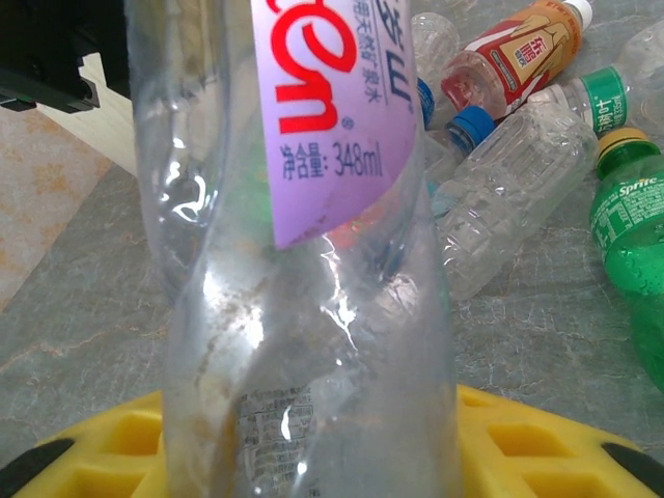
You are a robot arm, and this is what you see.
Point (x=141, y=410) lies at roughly 7cm from the camera.
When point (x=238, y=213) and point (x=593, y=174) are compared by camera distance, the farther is point (x=593, y=174).
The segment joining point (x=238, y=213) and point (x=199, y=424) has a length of 3cm.
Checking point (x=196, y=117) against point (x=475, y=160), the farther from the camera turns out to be point (x=475, y=160).
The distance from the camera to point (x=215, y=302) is 6cm.
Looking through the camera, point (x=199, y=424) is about 6cm away.
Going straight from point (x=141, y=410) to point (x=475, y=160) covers 23cm.
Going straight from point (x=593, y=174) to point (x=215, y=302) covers 29cm.
